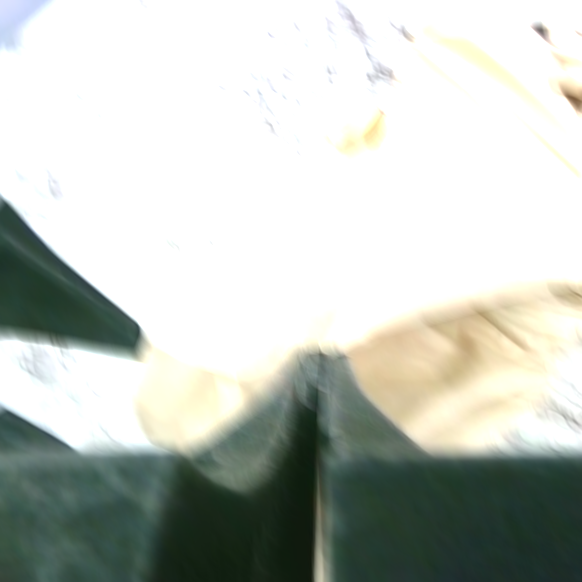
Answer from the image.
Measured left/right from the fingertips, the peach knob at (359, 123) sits 1.5 centimetres right.
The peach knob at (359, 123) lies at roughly 30.4 centimetres from the camera.
